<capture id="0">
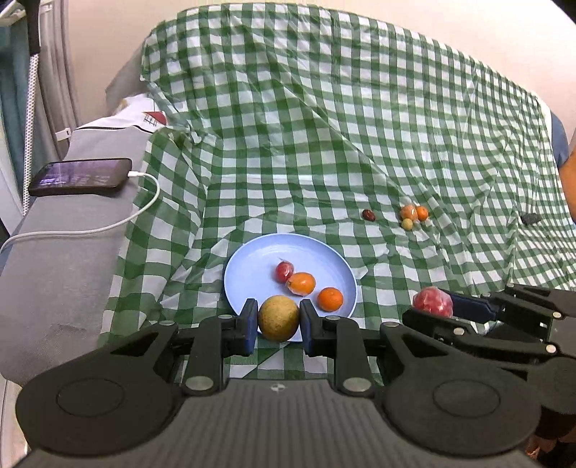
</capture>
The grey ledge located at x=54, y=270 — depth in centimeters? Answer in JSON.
{"value_cm": 19.8}
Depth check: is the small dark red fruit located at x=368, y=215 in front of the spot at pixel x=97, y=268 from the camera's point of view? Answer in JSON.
{"value": false}
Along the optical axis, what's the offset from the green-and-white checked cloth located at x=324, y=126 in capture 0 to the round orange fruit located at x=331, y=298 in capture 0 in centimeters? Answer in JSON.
{"value_cm": -21.0}
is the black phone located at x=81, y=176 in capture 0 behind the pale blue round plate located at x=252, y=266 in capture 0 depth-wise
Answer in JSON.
{"value": false}
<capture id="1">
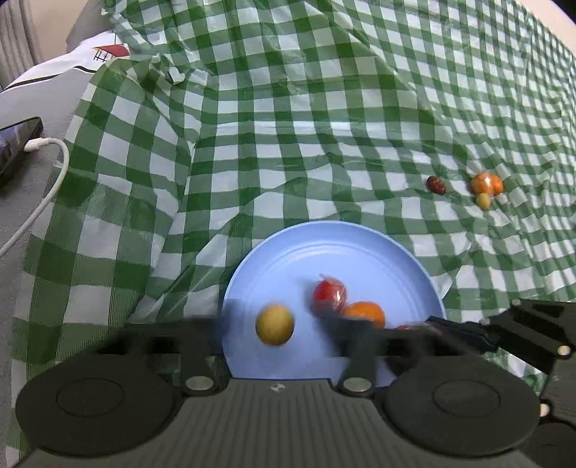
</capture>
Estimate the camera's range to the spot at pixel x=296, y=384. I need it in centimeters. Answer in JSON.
{"value_cm": 6.0}
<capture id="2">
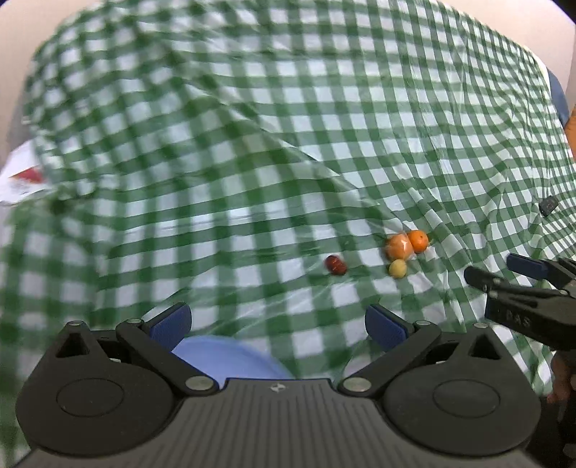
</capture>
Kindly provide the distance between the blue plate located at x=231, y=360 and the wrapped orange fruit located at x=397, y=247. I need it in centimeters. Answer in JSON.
{"value_cm": 26.7}
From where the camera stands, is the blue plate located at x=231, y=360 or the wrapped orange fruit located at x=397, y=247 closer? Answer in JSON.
{"value": "blue plate"}
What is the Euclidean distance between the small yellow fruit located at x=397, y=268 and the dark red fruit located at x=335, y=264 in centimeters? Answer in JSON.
{"value_cm": 8.8}
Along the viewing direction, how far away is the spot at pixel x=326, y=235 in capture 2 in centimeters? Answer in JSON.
{"value_cm": 39.9}
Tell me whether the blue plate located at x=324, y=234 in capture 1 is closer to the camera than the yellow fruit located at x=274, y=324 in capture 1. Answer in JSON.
{"value": false}
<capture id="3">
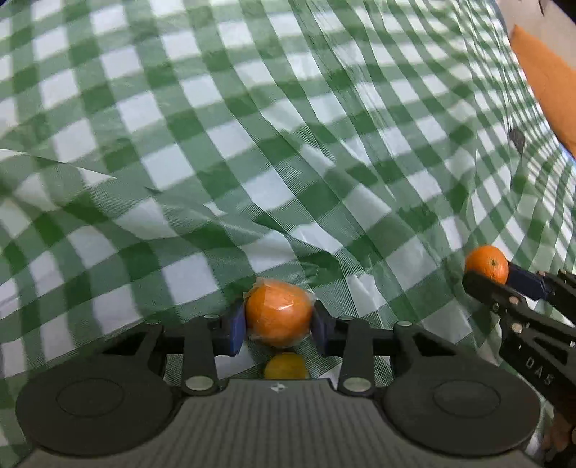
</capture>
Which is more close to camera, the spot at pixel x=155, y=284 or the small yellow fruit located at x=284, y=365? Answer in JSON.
{"value": "small yellow fruit located at x=284, y=365"}
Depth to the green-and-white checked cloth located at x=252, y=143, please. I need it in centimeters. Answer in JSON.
{"value_cm": 22.4}
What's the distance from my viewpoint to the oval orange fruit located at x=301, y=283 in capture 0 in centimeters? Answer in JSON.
{"value_cm": 37.7}
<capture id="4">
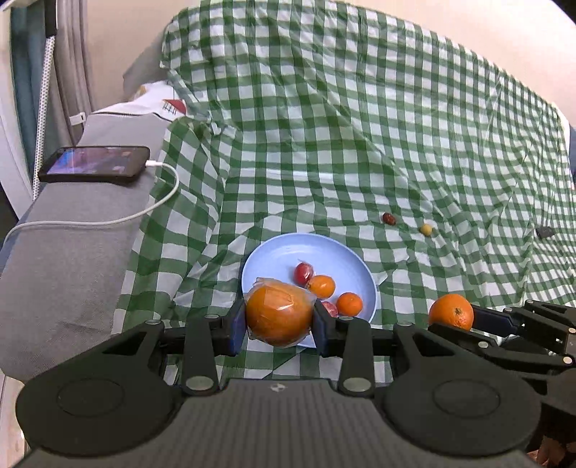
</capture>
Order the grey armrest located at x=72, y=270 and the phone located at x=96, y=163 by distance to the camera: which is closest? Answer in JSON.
{"value": "grey armrest"}
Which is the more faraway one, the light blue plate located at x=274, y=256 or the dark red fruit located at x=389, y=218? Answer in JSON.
{"value": "dark red fruit"}
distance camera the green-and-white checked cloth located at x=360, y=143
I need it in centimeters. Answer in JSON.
{"value_cm": 56.4}
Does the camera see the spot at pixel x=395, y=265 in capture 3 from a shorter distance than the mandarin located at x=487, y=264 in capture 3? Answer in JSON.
{"value": false}
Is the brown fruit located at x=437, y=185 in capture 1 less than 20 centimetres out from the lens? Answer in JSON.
{"value": false}
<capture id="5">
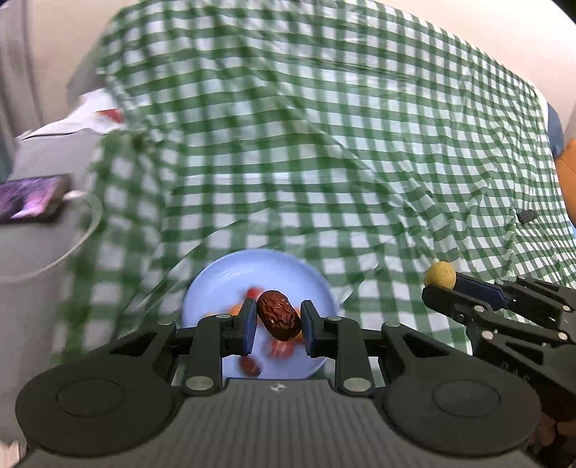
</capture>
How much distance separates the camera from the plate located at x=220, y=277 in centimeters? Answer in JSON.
{"value_cm": 36.3}
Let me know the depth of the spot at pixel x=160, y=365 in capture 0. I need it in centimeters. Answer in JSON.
{"value_cm": 6.9}
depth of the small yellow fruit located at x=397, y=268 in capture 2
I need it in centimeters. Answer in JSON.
{"value_cm": 34.3}
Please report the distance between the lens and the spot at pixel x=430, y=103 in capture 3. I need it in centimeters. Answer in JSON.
{"value_cm": 26.5}
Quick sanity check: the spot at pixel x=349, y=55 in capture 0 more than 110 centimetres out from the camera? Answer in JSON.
{"value": false}
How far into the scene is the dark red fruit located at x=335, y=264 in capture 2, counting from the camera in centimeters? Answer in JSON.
{"value_cm": 35.4}
